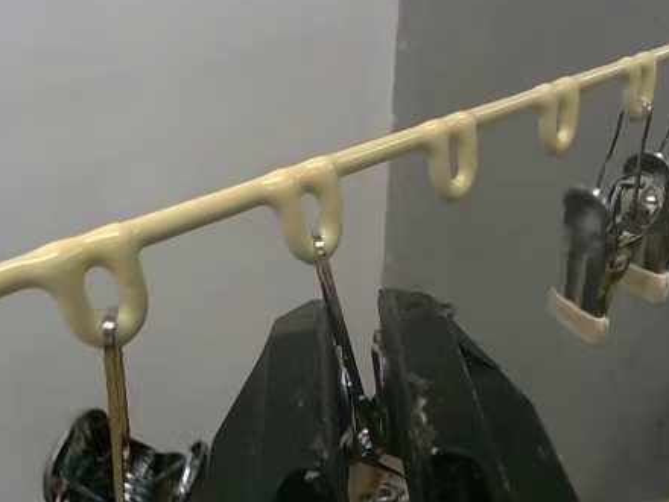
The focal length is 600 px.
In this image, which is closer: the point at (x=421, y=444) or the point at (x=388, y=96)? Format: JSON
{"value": "point at (x=421, y=444)"}
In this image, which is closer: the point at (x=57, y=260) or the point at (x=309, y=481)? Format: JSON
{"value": "point at (x=309, y=481)"}
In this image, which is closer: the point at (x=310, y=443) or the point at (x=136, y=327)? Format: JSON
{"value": "point at (x=310, y=443)"}
